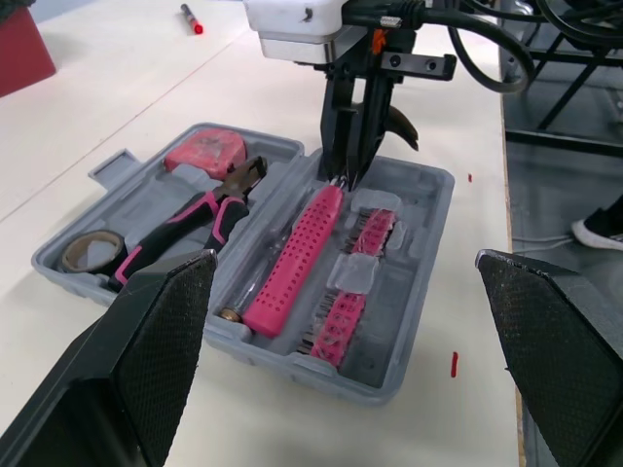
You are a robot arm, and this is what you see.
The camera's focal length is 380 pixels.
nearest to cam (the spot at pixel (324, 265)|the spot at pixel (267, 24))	spot at pixel (267, 24)
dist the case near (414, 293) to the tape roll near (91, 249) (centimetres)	22
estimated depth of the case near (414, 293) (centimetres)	23
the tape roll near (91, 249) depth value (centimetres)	26
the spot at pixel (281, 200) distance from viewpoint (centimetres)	29
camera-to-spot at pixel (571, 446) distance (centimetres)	6
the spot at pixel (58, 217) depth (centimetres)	30
